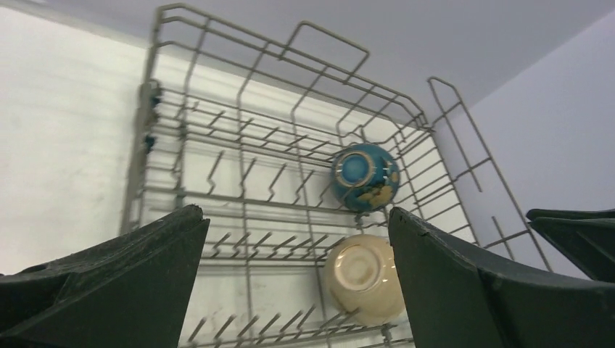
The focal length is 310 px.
measured distance the blue bowl at 365,176 to the rack at 244,218: 20 cm
which farther the surface at 444,152 vs the blue bowl at 365,176: The surface at 444,152
distance between the surface at 212,60 and the surface at 444,152: 71 cm
